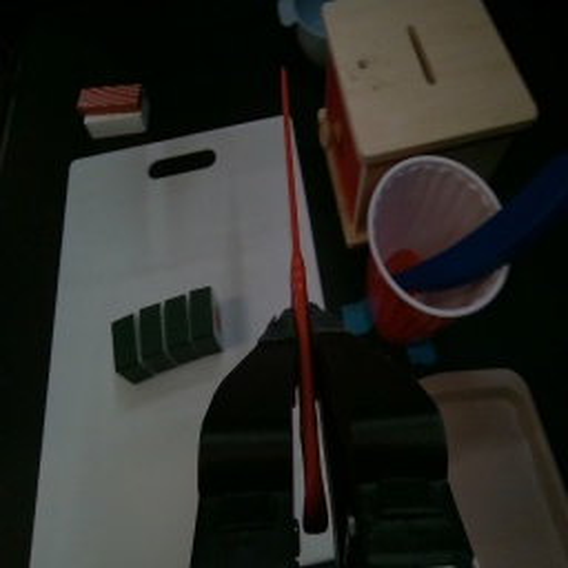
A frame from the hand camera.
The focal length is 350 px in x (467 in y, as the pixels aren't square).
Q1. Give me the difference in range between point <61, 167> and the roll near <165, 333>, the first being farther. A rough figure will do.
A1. 12 centimeters

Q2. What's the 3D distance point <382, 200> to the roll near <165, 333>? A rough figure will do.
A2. 19 centimeters

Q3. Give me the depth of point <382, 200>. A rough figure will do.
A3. 27 centimeters

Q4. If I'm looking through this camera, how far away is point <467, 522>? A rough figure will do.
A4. 27 centimeters

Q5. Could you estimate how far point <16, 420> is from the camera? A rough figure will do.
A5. 31 centimeters

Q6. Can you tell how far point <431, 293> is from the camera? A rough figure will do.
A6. 30 centimeters

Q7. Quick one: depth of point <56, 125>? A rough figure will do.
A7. 43 centimeters

